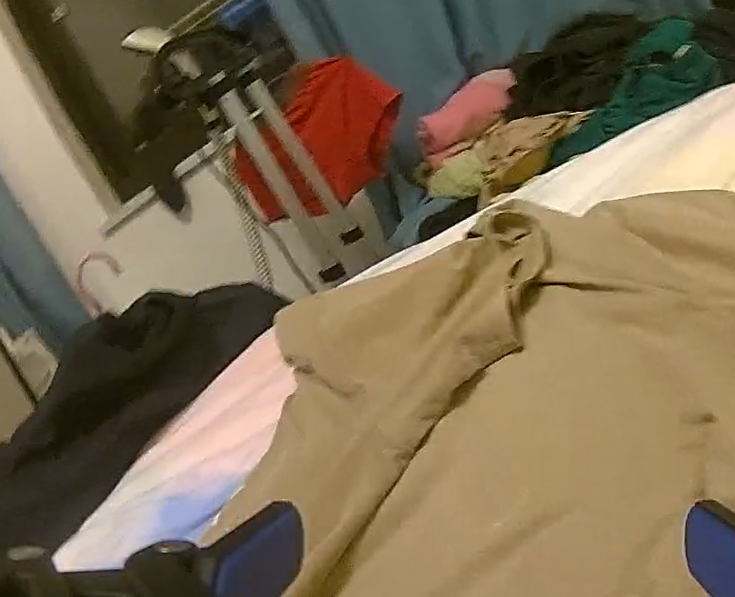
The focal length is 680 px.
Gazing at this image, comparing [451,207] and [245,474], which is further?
[451,207]

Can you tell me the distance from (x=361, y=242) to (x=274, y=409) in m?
0.927

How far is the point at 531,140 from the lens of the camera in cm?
131.6

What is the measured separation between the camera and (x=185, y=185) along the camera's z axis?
76.43 inches

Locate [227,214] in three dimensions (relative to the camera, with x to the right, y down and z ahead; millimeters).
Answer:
(-418, -248, 1967)

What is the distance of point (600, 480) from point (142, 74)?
78.29 inches

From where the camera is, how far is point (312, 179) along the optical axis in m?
1.455

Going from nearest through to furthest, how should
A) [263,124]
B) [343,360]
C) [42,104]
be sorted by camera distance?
[343,360]
[263,124]
[42,104]

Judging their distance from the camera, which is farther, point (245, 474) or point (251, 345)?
point (251, 345)

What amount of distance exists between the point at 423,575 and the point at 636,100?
1.176 meters

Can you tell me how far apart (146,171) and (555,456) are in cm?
187.4

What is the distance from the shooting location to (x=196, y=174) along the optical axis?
193.1 centimetres

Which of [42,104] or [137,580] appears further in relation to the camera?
[42,104]

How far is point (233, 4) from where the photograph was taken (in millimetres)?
1839

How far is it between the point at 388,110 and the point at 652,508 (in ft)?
3.909

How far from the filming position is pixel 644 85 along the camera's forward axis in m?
1.240

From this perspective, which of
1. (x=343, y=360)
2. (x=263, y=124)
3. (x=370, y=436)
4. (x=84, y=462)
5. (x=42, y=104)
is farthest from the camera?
(x=42, y=104)

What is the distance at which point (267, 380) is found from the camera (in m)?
0.679

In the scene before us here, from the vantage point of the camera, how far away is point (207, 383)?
2.391 ft

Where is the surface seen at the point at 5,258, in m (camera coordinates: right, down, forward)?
(-1.182, -0.148, 1.966)

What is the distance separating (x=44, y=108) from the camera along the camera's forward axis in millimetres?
1867

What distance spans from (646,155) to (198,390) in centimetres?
52.5

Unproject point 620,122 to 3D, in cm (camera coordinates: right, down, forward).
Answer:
(48.1, -35.4, 122.8)
